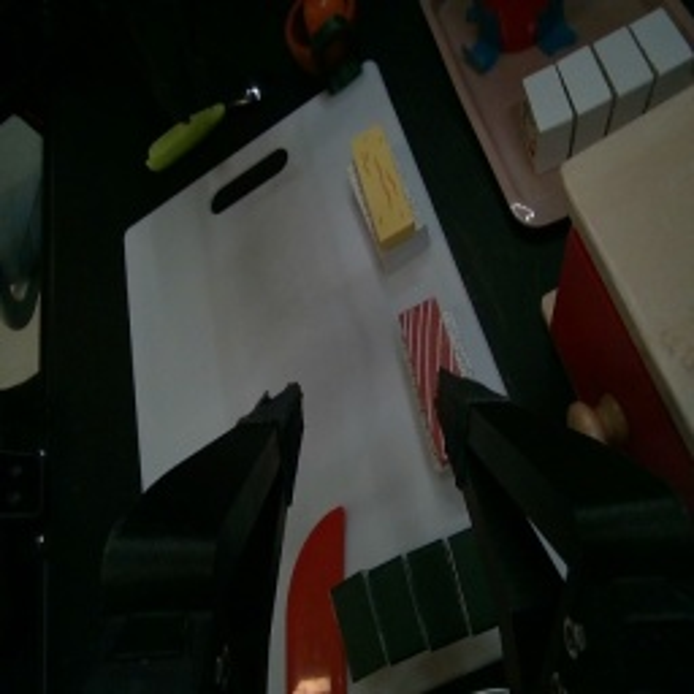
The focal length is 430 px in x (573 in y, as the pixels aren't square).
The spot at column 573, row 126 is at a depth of 266 millimeters.
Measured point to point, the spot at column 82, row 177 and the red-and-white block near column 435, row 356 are 443 millimeters apart.
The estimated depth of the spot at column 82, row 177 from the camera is 476 millimeters.
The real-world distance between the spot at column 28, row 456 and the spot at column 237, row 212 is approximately 236 millimeters.
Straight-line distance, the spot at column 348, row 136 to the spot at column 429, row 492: 228 millimeters.
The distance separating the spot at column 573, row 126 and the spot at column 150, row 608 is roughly 296 millimeters.
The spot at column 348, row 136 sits 360 millimeters from the camera.
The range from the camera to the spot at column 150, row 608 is 70 millimeters.
